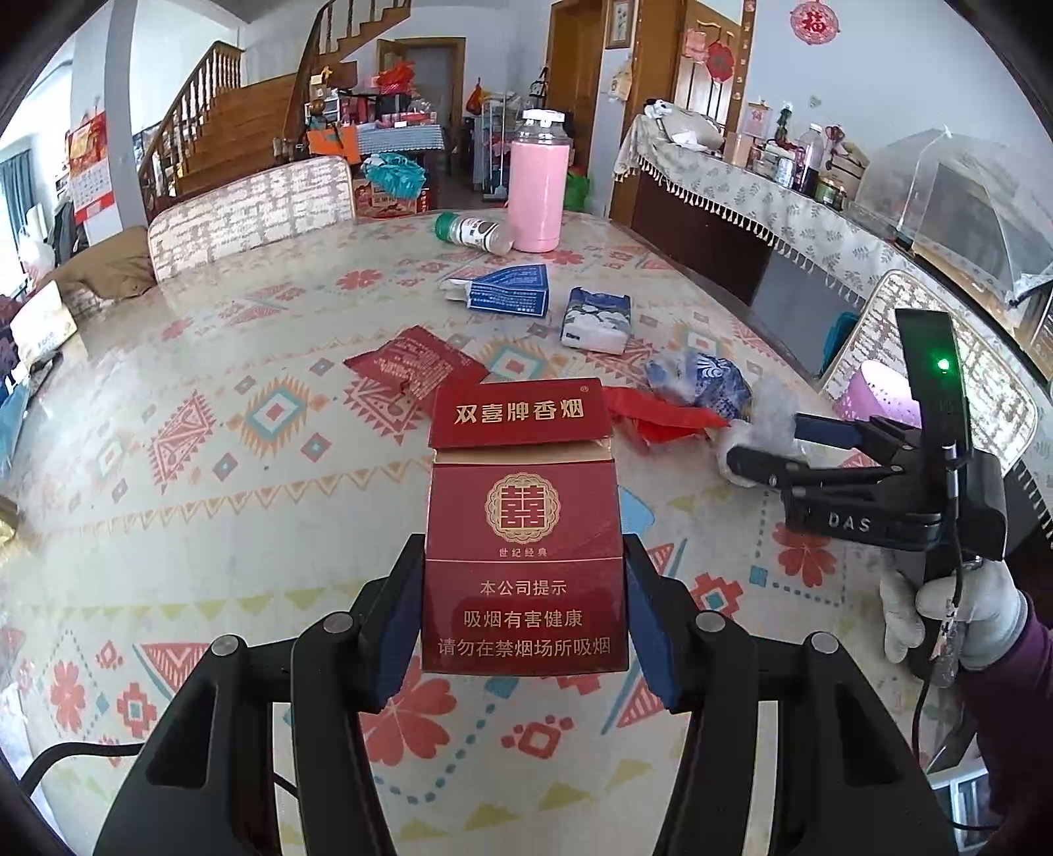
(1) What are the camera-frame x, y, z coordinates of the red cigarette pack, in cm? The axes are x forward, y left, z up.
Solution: (10.8, 0.1, -2.4)
